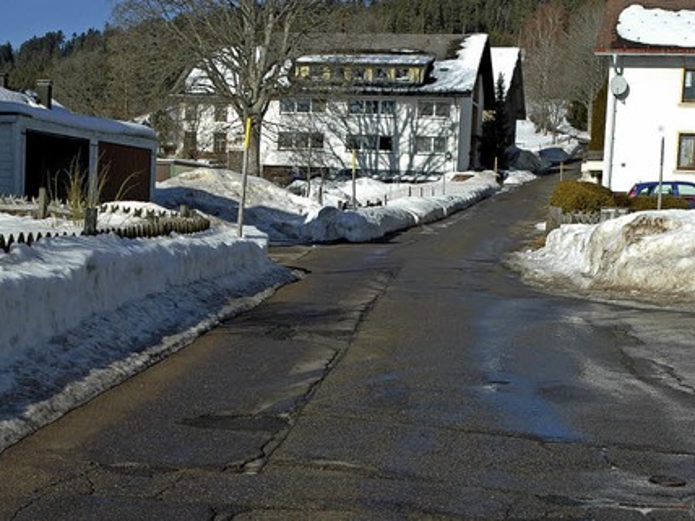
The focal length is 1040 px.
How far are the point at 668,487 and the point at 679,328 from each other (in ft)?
26.5

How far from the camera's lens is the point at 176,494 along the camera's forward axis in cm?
573

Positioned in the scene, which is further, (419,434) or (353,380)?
(353,380)

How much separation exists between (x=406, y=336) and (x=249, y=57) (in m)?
33.9

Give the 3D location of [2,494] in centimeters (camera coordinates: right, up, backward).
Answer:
(-186, -126, -562)

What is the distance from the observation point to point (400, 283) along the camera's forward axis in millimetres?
18997

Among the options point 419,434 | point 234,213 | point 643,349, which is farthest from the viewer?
point 234,213

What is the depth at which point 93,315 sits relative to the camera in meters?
10.3

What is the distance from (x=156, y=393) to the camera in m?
8.43

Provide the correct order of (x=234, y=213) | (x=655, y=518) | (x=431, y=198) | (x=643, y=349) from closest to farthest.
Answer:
1. (x=655, y=518)
2. (x=643, y=349)
3. (x=234, y=213)
4. (x=431, y=198)

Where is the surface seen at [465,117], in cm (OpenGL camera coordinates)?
(765, 929, -6754)

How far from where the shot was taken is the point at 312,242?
3300cm

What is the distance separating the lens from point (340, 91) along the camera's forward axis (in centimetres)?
4878

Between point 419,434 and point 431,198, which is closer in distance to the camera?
point 419,434

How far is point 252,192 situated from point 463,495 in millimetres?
37324

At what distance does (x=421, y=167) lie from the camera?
223 feet

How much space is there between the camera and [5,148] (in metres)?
28.5

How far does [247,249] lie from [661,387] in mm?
9388

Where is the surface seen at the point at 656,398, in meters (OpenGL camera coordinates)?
(2.66, -1.19, -8.94)

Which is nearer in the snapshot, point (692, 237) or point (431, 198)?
point (692, 237)

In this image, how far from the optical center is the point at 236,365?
987 cm

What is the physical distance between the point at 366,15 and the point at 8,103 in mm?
40656

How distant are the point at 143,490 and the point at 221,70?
154 feet
